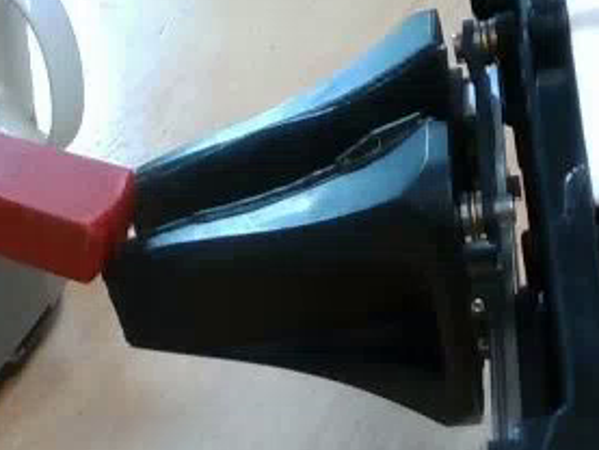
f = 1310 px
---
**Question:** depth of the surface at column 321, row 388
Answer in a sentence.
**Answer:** The surface at column 321, row 388 sits 427 millimetres from the camera.

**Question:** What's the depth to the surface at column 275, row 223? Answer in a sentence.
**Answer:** The surface at column 275, row 223 is at a depth of 233 millimetres.

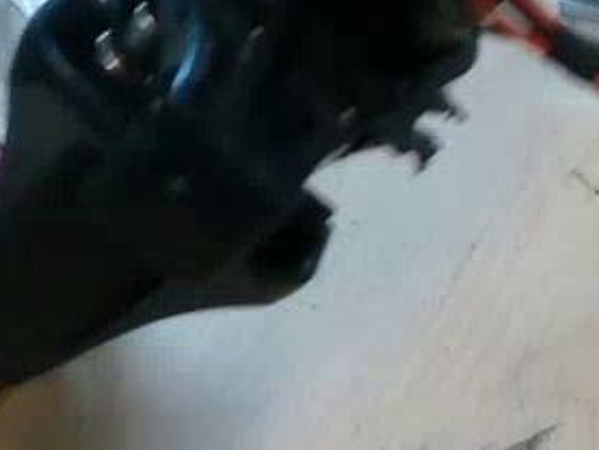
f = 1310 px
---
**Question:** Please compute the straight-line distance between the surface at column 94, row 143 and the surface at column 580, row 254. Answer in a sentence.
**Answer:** In the real scene, the surface at column 94, row 143 and the surface at column 580, row 254 are separated by 309 millimetres, point to point.

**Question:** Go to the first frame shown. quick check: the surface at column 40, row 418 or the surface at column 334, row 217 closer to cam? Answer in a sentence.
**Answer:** When the surface at column 40, row 418 and the surface at column 334, row 217 are compared by distance to the camera, the closer is the surface at column 334, row 217.

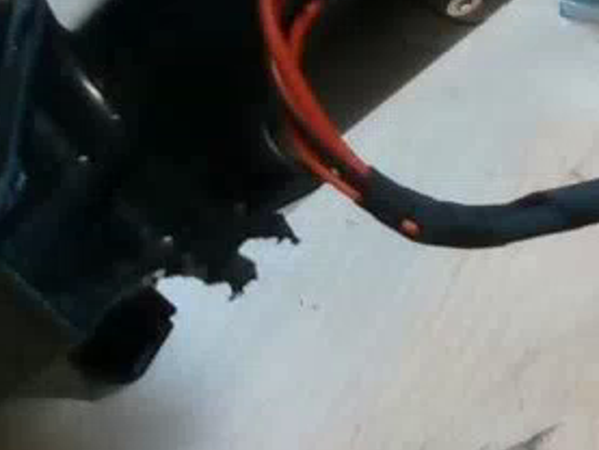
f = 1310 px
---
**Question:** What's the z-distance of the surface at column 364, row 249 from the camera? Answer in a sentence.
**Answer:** The camera sees the surface at column 364, row 249 at a depth of 483 millimetres.

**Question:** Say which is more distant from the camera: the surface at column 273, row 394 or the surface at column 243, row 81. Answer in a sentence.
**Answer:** In this photo, of the surface at column 273, row 394 and the surface at column 243, row 81, the more distant one is the surface at column 273, row 394.

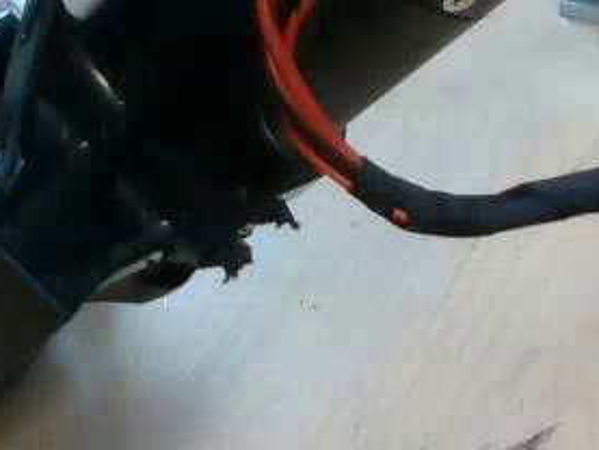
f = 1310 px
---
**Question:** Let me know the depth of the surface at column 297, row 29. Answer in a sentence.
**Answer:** The camera is separated from the surface at column 297, row 29 by 207 millimetres.

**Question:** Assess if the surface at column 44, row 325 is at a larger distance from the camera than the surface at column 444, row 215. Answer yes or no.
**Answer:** yes

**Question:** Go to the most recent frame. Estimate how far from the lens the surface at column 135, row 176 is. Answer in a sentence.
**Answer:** The surface at column 135, row 176 lies at roughly 231 millimetres from the camera.

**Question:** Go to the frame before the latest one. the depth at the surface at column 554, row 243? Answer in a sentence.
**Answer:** Looking through the camera, the surface at column 554, row 243 is about 492 millimetres away.

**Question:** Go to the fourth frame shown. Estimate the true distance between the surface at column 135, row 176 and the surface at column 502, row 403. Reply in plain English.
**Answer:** Straight-line distance, the surface at column 135, row 176 to the surface at column 502, row 403: 229 millimetres.

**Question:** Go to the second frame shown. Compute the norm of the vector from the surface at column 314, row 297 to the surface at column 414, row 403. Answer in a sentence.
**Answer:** A string stretched from the surface at column 314, row 297 to the surface at column 414, row 403 would measure 58 millimetres.

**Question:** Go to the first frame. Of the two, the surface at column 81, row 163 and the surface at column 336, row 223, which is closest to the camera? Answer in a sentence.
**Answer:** Of the surface at column 81, row 163 and the surface at column 336, row 223, the one in front from the camera's view is the surface at column 336, row 223.

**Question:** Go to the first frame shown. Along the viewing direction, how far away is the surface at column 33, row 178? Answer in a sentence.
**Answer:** The camera sees the surface at column 33, row 178 at a depth of 257 millimetres.

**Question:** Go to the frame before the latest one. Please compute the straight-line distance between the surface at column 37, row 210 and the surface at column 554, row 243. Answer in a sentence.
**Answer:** The surface at column 37, row 210 and the surface at column 554, row 243 sit about 292 millimetres from each other.

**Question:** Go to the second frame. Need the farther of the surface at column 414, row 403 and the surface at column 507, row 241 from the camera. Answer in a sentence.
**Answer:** Depth comparison of the surface at column 414, row 403 and the surface at column 507, row 241: the farther is the surface at column 507, row 241.

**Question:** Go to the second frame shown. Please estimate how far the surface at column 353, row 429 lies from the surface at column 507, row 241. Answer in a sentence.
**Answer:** Taking depth into account, the surface at column 353, row 429 and the surface at column 507, row 241 are 113 millimetres apart.

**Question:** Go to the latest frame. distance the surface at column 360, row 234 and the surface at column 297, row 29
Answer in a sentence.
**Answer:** A string stretched from the surface at column 360, row 234 to the surface at column 297, row 29 would measure 286 millimetres.

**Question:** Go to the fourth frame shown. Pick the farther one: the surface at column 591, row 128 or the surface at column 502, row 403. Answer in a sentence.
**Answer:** In terms of distance to the camera, between the surface at column 591, row 128 and the surface at column 502, row 403 the larger belongs to the surface at column 591, row 128.

